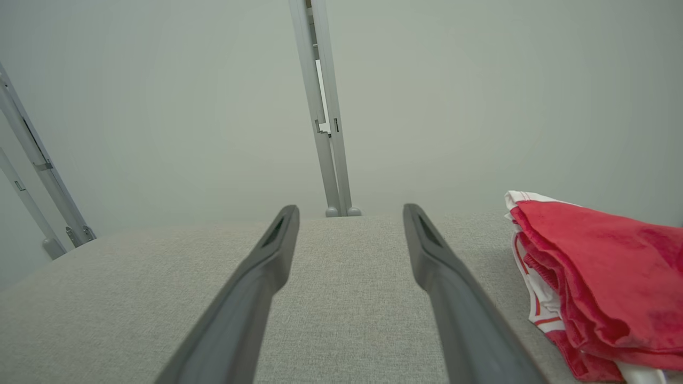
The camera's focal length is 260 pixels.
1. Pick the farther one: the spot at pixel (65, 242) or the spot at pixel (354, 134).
spot at pixel (65, 242)
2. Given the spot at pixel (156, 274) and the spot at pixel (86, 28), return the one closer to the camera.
spot at pixel (156, 274)
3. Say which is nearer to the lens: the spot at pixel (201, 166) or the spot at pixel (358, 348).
spot at pixel (358, 348)
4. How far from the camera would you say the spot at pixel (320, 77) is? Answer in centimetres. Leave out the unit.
66.3
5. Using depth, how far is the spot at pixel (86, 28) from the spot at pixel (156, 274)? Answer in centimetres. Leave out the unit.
78.4
